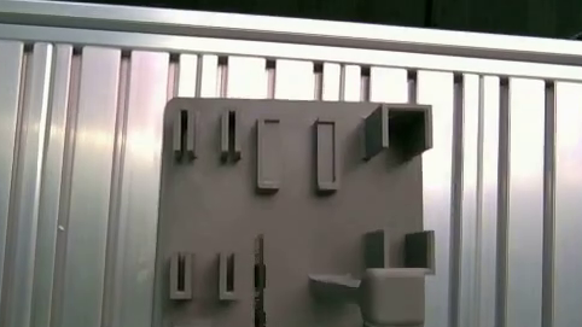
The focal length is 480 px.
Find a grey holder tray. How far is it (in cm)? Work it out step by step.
Position in the image: (320, 177)
Edges: (159, 235), (433, 241)
Size in the image = sqrt((433 - 159)**2 + (241 - 235)**2) = 274 px
Physical size ~ 20.4 cm
Distance = focal length * physical size / size in the image = 480 * 20.4 / 274 = 35.7 cm
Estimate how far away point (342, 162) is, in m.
0.38
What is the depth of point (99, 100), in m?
0.38
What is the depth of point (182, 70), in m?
0.39
